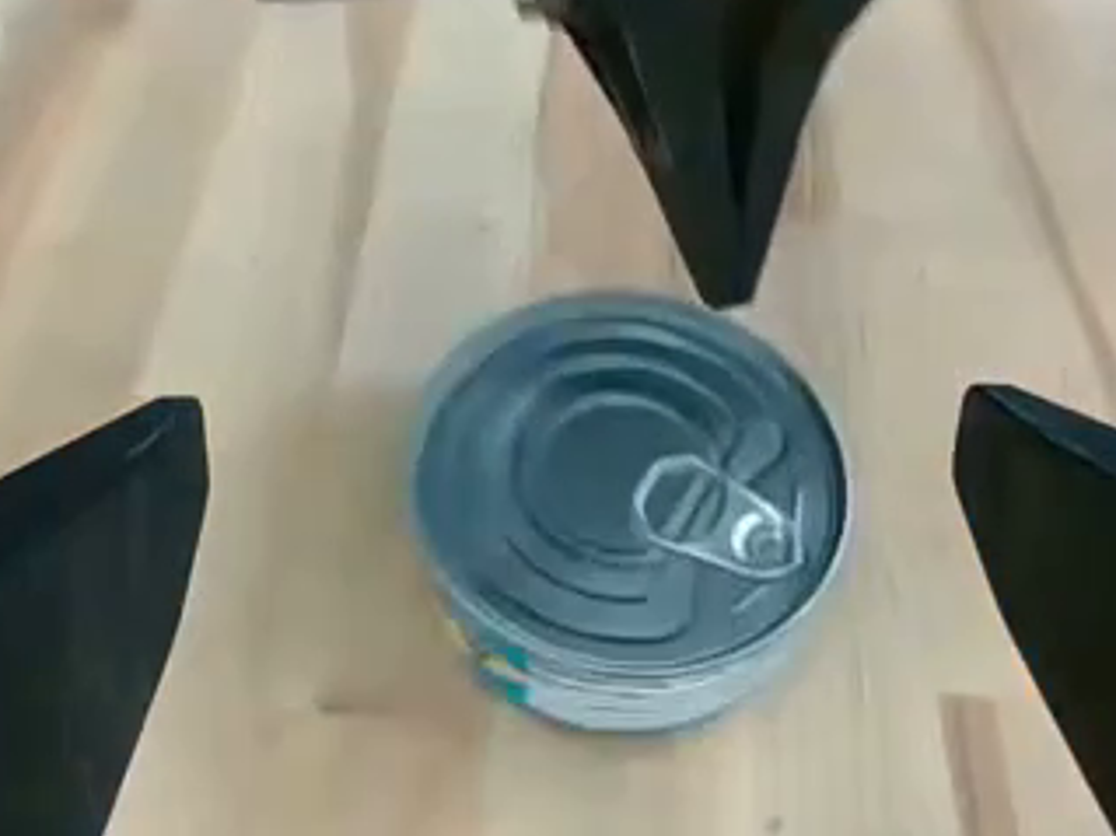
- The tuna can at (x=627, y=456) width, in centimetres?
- 8.1 centimetres
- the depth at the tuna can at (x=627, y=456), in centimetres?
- 22.0 centimetres
